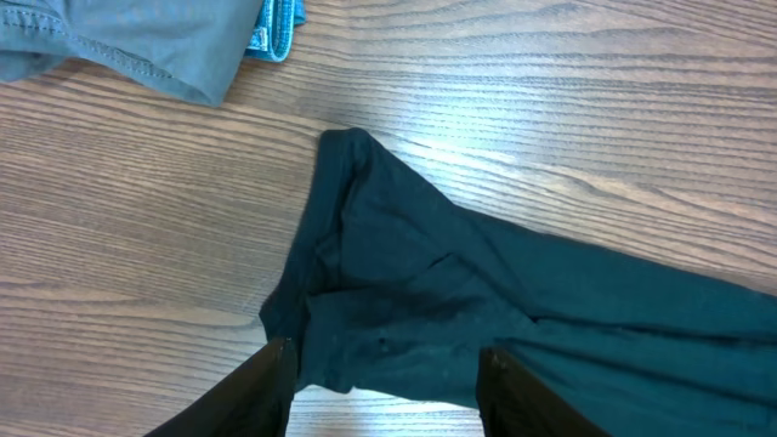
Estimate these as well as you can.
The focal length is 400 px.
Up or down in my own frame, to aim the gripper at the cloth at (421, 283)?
Down.
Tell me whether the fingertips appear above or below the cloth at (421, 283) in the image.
Below.
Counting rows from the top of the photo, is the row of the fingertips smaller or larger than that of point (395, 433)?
Smaller.
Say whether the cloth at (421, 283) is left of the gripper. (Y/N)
N.
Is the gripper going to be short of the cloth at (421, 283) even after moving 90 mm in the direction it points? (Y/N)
Y.
